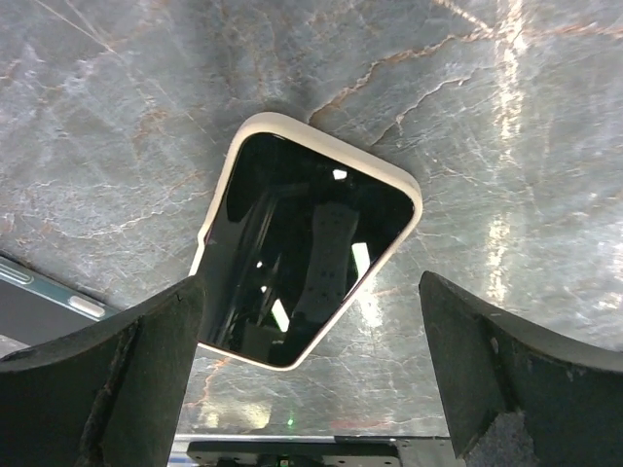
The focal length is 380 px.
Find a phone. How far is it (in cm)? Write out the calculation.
Pixel: (307, 248)
Edge pixels: (207, 214), (360, 285)
Span in the image = √((360 − 207)² + (285 − 214)²) = 169 px
Actual span ≈ 7.5 cm
Depth = focal length × actual span ÷ span in the image = 380 × 7.5 ÷ 169 = 16.9 cm
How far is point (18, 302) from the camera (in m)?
0.21
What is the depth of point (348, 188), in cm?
14.3
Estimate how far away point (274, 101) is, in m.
0.13
